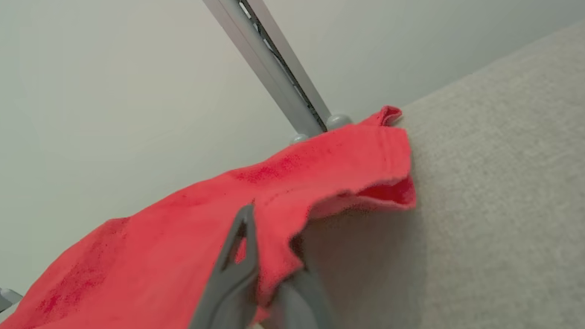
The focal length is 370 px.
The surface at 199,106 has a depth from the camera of 58.8 cm.
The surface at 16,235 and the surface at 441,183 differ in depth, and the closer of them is the surface at 441,183.
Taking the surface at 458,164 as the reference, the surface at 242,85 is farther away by 35.5 cm.
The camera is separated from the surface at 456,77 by 55.2 cm.
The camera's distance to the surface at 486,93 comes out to 25.1 cm.
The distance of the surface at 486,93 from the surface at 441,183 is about 8.6 cm.
